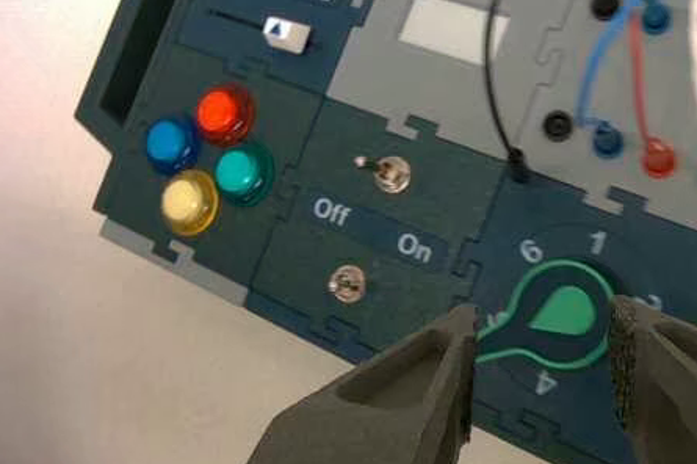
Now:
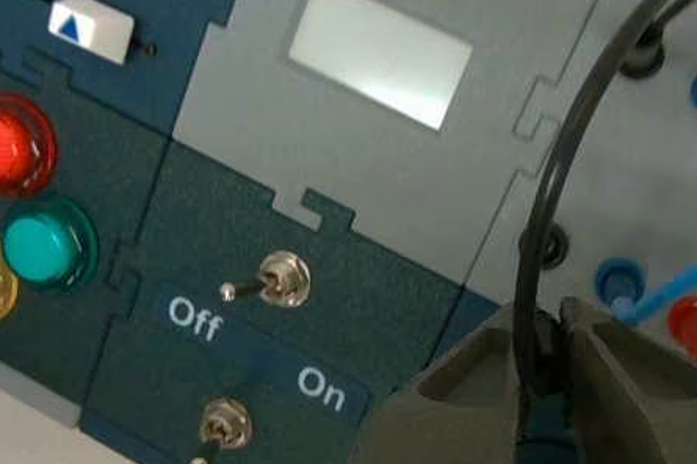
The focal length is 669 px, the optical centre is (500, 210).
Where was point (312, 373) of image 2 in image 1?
[408, 238]
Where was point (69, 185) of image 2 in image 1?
[259, 135]
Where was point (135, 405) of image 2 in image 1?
[286, 281]
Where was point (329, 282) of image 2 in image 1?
[421, 173]
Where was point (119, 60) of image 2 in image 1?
[299, 51]
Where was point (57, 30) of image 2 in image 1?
[268, 32]
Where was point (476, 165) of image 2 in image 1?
[513, 84]
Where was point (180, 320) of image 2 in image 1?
[322, 214]
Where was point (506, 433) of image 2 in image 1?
on the gripper
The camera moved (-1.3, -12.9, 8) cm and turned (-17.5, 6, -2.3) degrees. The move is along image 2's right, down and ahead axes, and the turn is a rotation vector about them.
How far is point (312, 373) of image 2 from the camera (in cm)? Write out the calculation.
In image 1: (408, 238)
Lens distortion: small
With the camera's turn undone = (408, 238) rotated by (17.5, -6, 2.3) degrees = (333, 22)
Parallax in y = 22 - 373 = -351 px
Pixels from centre = 22 - 210 = -188 px
Depth = (focal length * move down - pixels from centre * move ahead) / parallax = (669 * (-12.9) - (-188) * 8) / (-351) = (-8630.1 - (-1504)) / (-351) = -7126.1 / (-351) = 20.3 cm
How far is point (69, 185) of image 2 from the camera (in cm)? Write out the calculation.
In image 1: (259, 135)
Lens distortion: small
With the camera's turn undone = (259, 135) rotated by (17.5, -6, 2.3) degrees = (157, -109)
Parallax in y = -109 - 185 = -294 px
Pixels from centre = -109 - 210 = -319 px
Depth = (focal length * move down - pixels from centre * move ahead) / parallax = (669 * (-12.9) - (-319) * 8) / (-294) = (-8630.1 - (-2552)) / (-294) = -6078.1 / (-294) = 20.7 cm
